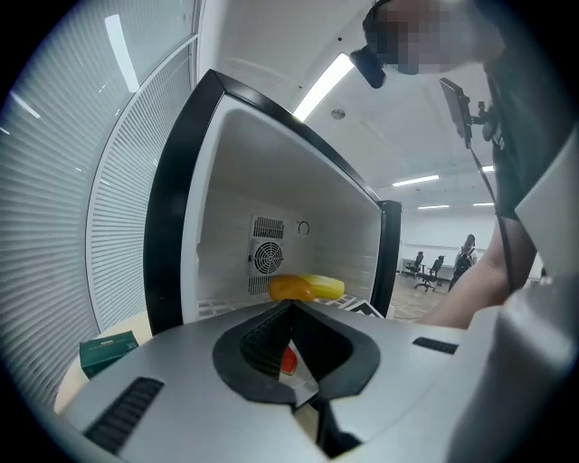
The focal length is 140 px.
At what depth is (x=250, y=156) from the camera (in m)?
0.141

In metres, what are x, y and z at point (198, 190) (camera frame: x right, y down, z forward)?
(-0.053, -0.025, 0.070)

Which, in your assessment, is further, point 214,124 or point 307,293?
point 307,293

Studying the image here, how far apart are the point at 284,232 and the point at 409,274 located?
22.368ft

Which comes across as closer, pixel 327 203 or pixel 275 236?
pixel 327 203

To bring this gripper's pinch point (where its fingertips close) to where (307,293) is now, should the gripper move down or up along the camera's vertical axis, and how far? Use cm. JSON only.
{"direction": "down", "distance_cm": 5.7}

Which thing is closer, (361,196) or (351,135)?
(361,196)

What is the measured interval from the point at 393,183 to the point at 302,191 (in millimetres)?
4738

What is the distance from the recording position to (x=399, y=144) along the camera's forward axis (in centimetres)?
211.9

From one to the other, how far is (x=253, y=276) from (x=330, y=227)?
0.263 meters

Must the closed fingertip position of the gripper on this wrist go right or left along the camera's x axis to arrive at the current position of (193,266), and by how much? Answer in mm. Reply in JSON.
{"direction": "left", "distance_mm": 65}

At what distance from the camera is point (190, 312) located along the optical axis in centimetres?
6.8

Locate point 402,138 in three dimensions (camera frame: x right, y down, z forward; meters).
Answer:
(2.295, -1.909, 1.961)

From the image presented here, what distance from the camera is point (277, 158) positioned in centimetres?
14.4

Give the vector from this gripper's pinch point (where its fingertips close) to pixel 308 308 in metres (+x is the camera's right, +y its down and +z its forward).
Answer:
(0.006, 0.003, -0.017)

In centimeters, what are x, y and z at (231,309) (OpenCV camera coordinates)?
(-10.4, 13.9, 21.8)

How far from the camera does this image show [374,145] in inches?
94.70

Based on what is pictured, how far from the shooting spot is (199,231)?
0.091 metres

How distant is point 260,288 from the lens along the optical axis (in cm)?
33.3

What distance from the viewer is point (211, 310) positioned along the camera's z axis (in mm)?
201

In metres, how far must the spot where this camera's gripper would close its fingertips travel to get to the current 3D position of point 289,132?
0.147

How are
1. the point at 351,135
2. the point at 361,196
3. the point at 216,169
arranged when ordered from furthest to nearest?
the point at 351,135 → the point at 361,196 → the point at 216,169

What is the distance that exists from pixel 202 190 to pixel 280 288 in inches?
8.33

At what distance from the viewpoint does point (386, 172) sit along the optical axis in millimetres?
3107

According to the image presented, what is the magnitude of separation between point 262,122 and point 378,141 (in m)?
3.438

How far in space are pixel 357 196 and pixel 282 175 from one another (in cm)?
14.4

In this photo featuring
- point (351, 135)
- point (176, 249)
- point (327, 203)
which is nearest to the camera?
point (176, 249)
